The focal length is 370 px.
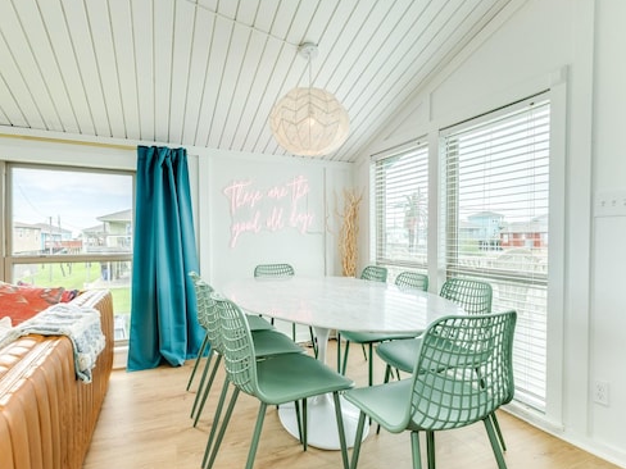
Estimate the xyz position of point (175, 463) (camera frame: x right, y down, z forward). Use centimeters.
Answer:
(-67, 113, 188)

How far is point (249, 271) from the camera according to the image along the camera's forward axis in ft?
12.7

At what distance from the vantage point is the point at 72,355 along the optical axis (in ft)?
5.06

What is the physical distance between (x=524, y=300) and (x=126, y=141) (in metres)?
3.41

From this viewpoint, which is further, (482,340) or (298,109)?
(298,109)

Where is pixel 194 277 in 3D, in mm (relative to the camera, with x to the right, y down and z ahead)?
(-673, 251, 2227)

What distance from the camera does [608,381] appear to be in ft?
5.57

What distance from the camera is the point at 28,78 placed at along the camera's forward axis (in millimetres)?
2669

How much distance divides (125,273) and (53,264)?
536 millimetres

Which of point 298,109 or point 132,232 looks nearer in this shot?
point 298,109

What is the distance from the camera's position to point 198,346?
350 centimetres

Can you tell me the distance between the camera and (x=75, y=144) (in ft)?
11.0

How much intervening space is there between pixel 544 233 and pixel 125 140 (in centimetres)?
338

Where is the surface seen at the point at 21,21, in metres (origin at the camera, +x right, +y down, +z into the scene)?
(-1.59, -1.17, 2.25)

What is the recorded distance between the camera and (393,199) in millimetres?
3641

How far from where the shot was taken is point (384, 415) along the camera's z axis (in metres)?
1.26

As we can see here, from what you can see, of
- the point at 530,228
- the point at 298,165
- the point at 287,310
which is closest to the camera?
the point at 287,310

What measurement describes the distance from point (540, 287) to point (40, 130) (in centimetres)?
388

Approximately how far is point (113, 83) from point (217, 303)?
2057 mm

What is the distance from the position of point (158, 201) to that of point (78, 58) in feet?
3.88

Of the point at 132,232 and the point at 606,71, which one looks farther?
the point at 132,232

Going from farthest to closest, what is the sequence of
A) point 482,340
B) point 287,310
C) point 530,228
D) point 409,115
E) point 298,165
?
point 298,165 → point 409,115 → point 530,228 → point 287,310 → point 482,340

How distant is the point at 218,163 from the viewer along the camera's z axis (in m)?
3.75
